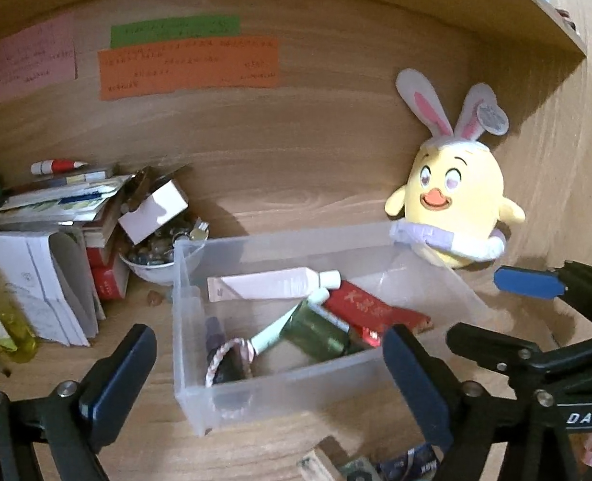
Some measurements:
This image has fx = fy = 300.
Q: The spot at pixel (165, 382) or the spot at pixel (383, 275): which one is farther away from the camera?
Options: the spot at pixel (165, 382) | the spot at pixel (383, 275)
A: the spot at pixel (383, 275)
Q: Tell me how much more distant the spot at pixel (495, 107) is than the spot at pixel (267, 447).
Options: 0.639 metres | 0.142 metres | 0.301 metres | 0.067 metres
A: 0.142 metres
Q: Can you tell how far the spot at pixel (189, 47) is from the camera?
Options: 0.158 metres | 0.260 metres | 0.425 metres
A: 0.260 metres
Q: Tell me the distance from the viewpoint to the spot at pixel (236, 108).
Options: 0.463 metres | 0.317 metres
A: 0.317 metres
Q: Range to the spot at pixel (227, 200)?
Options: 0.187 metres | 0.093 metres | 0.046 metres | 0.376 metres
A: 0.376 metres
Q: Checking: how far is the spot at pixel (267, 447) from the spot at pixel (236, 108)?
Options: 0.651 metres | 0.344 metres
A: 0.344 metres
